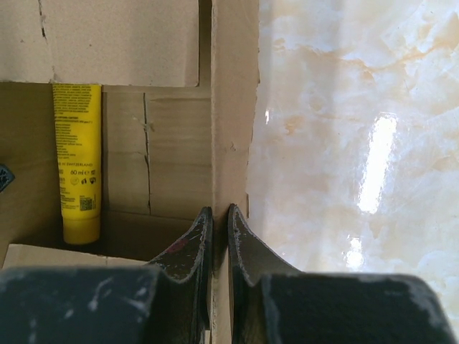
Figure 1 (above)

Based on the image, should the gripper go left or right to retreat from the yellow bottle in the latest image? right
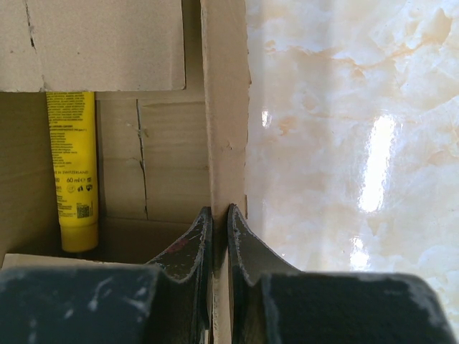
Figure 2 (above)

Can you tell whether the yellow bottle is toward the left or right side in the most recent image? left
